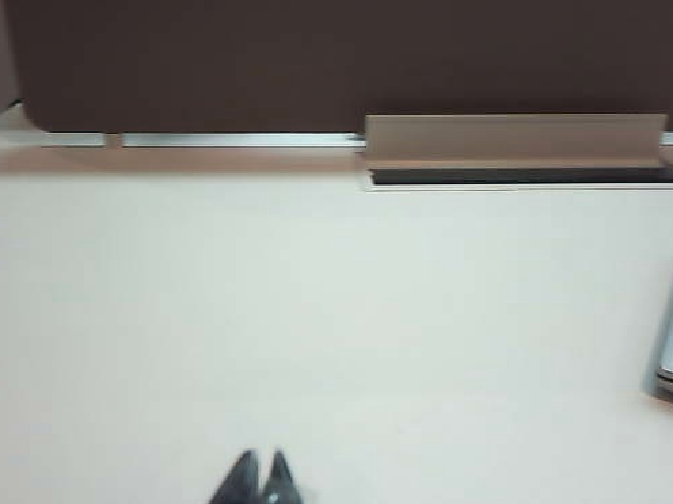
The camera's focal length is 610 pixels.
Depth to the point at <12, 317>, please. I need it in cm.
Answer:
Estimated at 43.4cm.
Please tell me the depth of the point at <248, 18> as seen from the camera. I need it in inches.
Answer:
I'd say 27.7in.
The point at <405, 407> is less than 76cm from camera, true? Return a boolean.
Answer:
true
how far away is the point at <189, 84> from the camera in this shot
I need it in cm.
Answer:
Estimated at 74.2cm.
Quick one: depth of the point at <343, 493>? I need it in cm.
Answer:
I'd estimate 30.6cm.
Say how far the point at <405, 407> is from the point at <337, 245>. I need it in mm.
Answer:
It's about 211mm.
